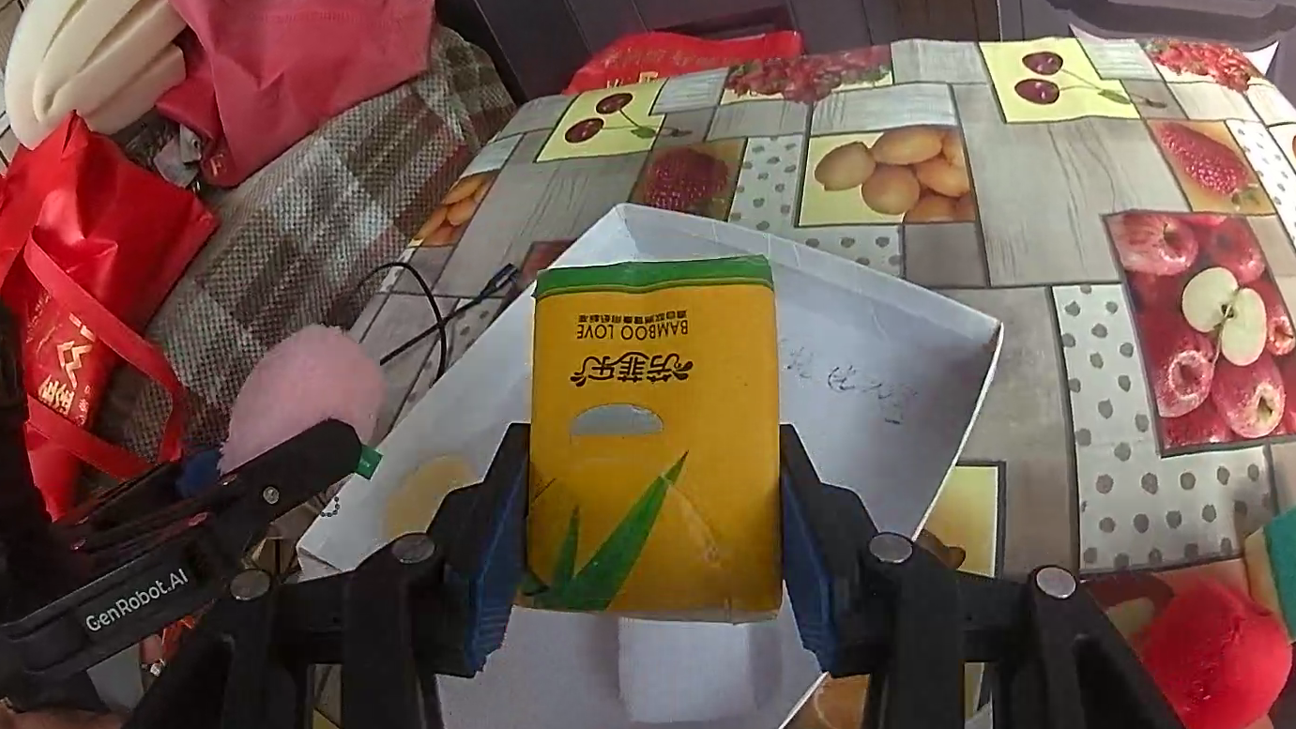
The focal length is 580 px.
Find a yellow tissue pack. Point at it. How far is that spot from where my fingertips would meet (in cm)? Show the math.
Where the fingertips would meet: pixel (656, 447), depth: about 12.9 cm
Yellow tissue pack: pixel (655, 362), depth: about 10.6 cm
Ahead = object depth - fingertip depth = 10.6 - 12.9 = -2.3 cm
Right of the fingertips: about 0.0 cm
Down from the fingertips: about -2.3 cm
Straight-line distance = sqrt(ahead^2 + right^2 + down^2) = sqrt((-2.3)^2 + 0.0^2 + (-2.3)^2) = 3.3 cm
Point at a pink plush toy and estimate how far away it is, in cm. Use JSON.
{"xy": [316, 374], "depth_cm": 16.5}
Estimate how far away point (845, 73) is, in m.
0.464
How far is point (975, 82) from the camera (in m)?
0.400
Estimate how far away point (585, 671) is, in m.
0.216
